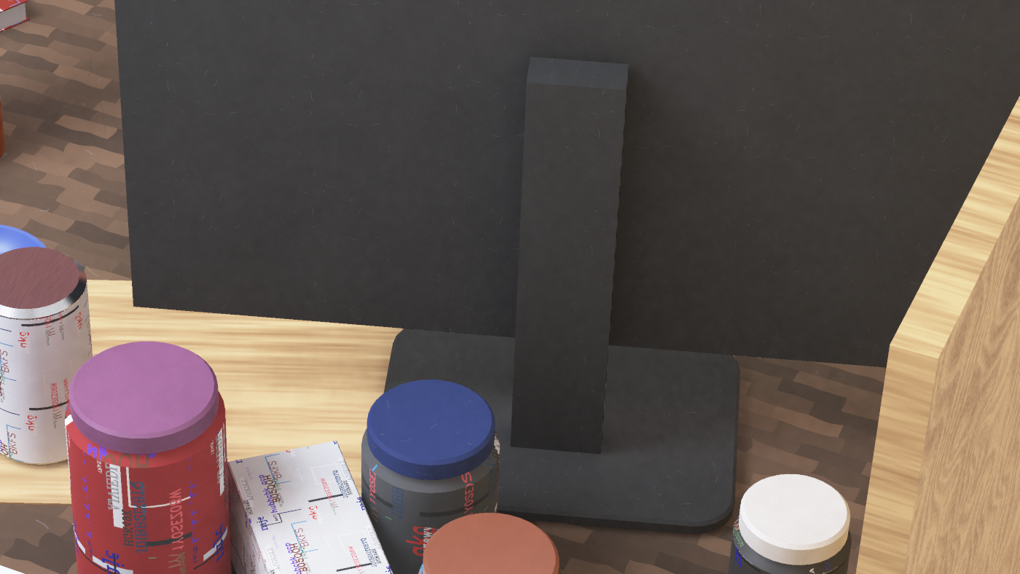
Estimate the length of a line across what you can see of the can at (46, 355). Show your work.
Physical span ≈ 13.3 cm
Opposite edges: (46, 248), (46, 464)
Apparent span = 464 - 248 = 216 px
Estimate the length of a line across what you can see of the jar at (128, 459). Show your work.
Physical span ≈ 8.6 cm
Opposite edges: (68, 462), (226, 456)
Apparent span = sqrt((226 - 68)^2 + (462 - 456)^2) = 158 px
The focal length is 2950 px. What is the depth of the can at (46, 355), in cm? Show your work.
Depth = focal length * physical span / apparent span = 2950 * 13.3 / 216 = 181.6 cm
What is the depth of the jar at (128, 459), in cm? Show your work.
Depth = focal length * physical span / apparent span = 2950 * 8.6 / 158 = 160.6 cm
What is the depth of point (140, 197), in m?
1.732
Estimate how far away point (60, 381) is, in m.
1.742
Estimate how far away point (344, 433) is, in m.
1.814
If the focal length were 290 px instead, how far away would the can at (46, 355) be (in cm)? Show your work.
Depth = focal length * physical span / apparent span = 290 * 13.3 / 216 = 17.9 cm
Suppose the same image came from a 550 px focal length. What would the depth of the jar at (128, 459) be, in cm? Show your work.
Depth = focal length * physical span / apparent span = 550 * 8.6 / 158 = 29.9 cm
